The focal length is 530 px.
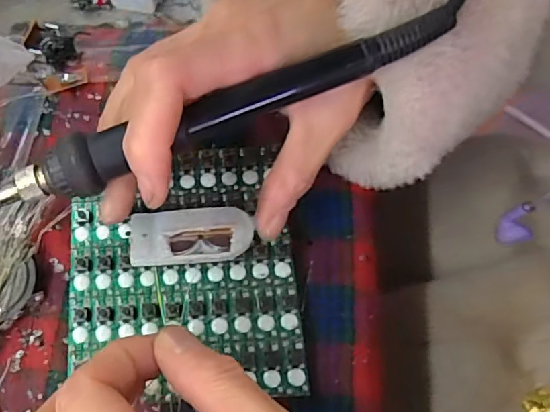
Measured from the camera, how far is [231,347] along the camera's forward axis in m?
0.210

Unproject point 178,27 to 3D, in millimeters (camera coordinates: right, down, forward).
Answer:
(-54, -97, 289)

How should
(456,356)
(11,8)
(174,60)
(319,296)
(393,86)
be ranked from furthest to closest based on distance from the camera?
(456,356)
(11,8)
(319,296)
(393,86)
(174,60)

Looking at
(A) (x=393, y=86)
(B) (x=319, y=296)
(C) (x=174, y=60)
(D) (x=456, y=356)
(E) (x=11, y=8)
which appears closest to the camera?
(C) (x=174, y=60)

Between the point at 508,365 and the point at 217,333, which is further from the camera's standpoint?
the point at 508,365

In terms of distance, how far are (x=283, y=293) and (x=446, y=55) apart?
10.6 centimetres

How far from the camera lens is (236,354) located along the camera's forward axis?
209 mm

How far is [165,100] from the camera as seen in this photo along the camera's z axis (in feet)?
0.543

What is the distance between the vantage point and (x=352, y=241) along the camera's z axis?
0.249 metres

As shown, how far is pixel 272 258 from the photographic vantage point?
22.7cm

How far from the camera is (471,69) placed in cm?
20.9

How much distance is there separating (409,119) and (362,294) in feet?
0.267

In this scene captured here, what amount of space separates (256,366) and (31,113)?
16.9cm

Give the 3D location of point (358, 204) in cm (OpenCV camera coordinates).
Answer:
(3.7, 0.0, 25.5)

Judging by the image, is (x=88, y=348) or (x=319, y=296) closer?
(x=88, y=348)

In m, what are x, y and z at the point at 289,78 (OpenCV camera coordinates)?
(0.004, -0.043, 0.187)

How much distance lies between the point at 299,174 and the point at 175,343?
0.084 meters

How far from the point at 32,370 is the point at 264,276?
0.107m

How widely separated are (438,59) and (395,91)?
18 mm

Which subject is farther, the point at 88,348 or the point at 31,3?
the point at 31,3

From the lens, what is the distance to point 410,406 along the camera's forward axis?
0.324 m

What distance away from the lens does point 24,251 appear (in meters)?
0.217

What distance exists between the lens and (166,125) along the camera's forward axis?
0.552 feet
